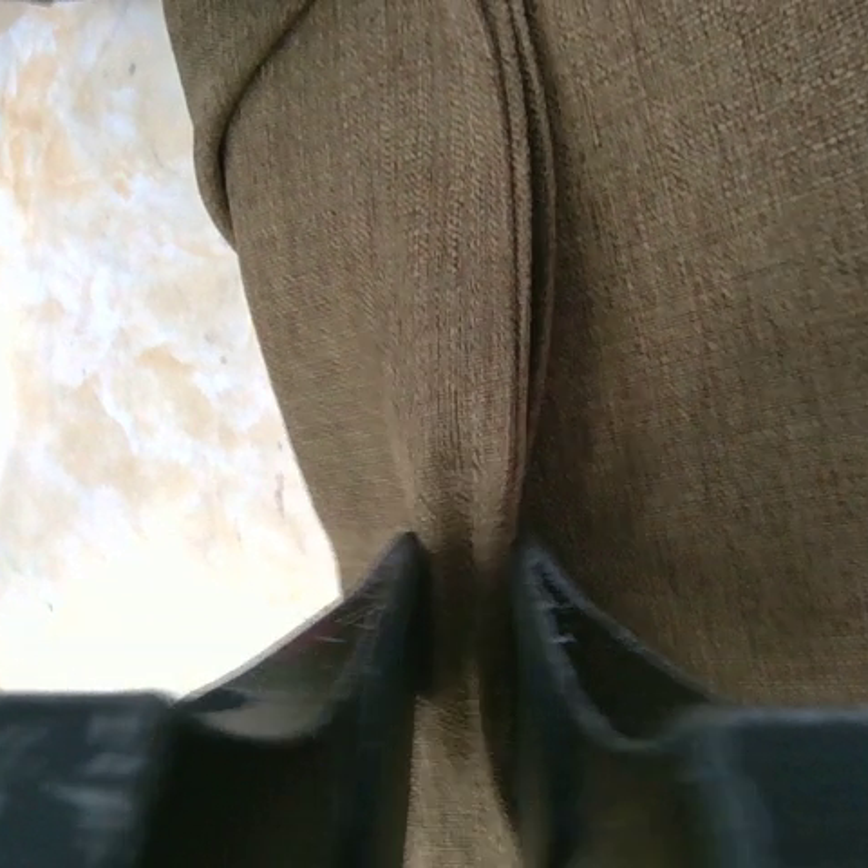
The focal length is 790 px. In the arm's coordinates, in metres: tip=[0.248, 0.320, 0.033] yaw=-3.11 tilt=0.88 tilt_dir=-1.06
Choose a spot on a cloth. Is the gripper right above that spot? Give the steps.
Cloth: at (749, 284)
Spot straight below the gripper: (496, 534)
Error right in the picture ≈ 0.049 m
Error up in the picture ≈ 0.047 m
Picture right, in the arm's axes = (cos(yaw), sin(yaw)) = (cos(-3.11), sin(-3.11)) = (-1.000, -0.032)
Picture up, in the arm's axes = (-sin(yaw), cos(yaw)) = (0.032, -1.000)
Move = error right * picture right + error up * picture up = 0.049 * (-1.000, -0.032) + 0.047 * (0.032, -1.000) = (-0.047, -0.049) m
Goal = tip + move = (0.248, 0.320) + (-0.047, -0.049) = (0.201, 0.271) m
Distance to move = sqrt((-0.047)^2 + (-0.049)^2) = 0.068 m
Lined up (within 0.02 m)? 0.068 >= 0.02, so no
